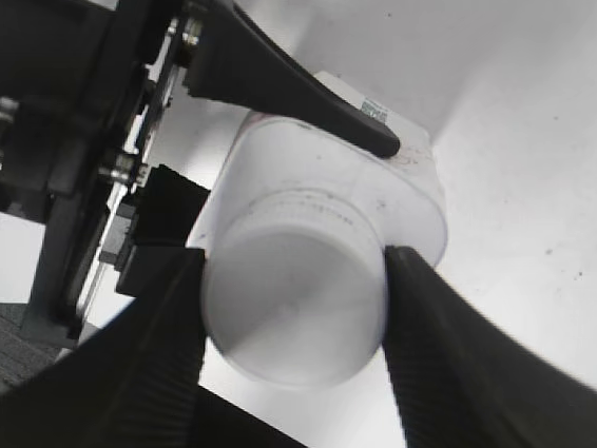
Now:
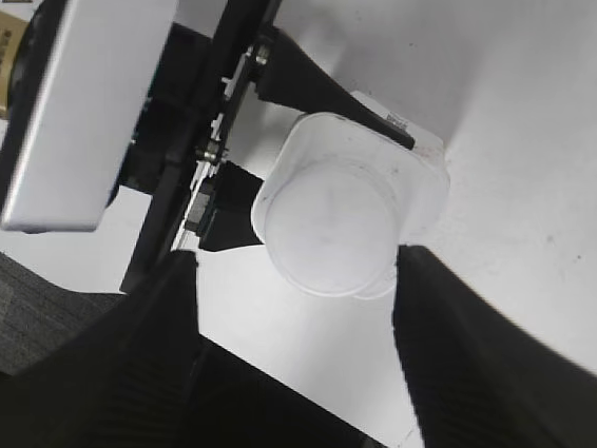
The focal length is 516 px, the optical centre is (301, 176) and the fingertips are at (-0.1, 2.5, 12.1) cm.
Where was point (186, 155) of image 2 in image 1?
[83, 178]
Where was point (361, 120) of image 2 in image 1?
[333, 129]
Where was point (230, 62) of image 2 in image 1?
[143, 45]
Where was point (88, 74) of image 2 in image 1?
out of view
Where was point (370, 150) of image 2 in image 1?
[348, 174]
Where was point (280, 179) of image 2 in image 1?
[223, 214]
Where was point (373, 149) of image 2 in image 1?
[352, 172]
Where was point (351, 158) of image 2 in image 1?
[322, 187]
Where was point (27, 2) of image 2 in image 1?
out of view
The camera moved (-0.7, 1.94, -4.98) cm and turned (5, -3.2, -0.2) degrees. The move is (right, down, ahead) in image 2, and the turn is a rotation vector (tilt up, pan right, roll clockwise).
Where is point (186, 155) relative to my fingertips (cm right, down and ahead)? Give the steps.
Same point in image 1: (83, 178)
Lens distortion: small
With the camera's turn undone = (83, 178) rotated by (-5, 3.2, 0.2) degrees = (115, 222)
Shift in x = 115 - 186 = -71 px
Pixels from centre = 115 - 301 = -186 px
Depth = (focal length * move right - pixels from centre * move ahead) / shift = (516 * (-0.7) - (-186) * (-4.98)) / (-71) = (-361.2 - 926.28) / (-71) = -1287.48 / (-71) = 18.1 cm
Right of the camera = (x - centre x) * depth / focal length = (186 - 301) * 18.1 / 516 = -4.0 cm
Down from the camera = (y - centre y) * depth / focal length = (155 - 176) * 18.1 / 516 = -0.7 cm
Offset = (right, down, depth) - fingertips = (-4.0, -0.7, 18.1) - (-0.1, 2.5, 12.1) = (-3.9, -3.2, 6.0) cm
Would the fingertips close on that exact spot? no
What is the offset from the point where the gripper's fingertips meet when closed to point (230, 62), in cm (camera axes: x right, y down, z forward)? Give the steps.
Same point in image 1: (143, 45)
Lens distortion: small
With the camera's turn undone = (143, 45) rotated by (-5, 3.2, 0.2) degrees = (177, 93)
Shift in x = 177 - 230 = -53 px
Pixels from centre = 177 - 301 = -124 px
Depth = (focal length * move right - pixels from centre * move ahead) / shift = (516 * (-0.7) - (-124) * (-4.98)) / (-53) = (-361.2 - 617.52) / (-53) = -978.72 / (-53) = 18.5 cm
Right of the camera = (x - centre x) * depth / focal length = (230 - 301) * 18.5 / 516 = -2.5 cm
Down from the camera = (y - centre y) * depth / focal length = (62 - 176) * 18.5 / 516 = -4.1 cm
Offset = (right, down, depth) - fingertips = (-2.5, -4.1, 18.5) - (-0.1, 2.5, 12.1) = (-2.4, -6.6, 6.4) cm
Would the fingertips close on that exact spot? no
